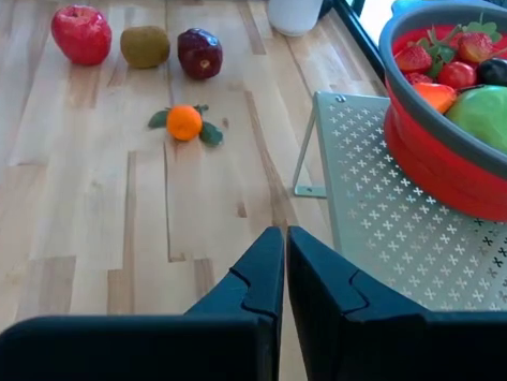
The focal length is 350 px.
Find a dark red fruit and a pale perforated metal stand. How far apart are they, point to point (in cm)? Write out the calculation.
Dark red fruit: pixel (199, 48), depth ≈ 48.5 cm
Pale perforated metal stand: pixel (461, 262), depth ≈ 22.5 cm
Offset in the image plane ≈ 32.1 cm
Depth offset = 48.5 − 22.5 = 26.0 cm
Total distance = √(offset in the image plane² + depth offset²) = √(32.1² + 26.0²) = 41.3 cm
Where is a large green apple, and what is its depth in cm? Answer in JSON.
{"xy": [500, 113], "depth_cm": 21.0}
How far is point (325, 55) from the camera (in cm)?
61.0
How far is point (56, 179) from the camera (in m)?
0.390
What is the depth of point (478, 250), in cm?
23.1
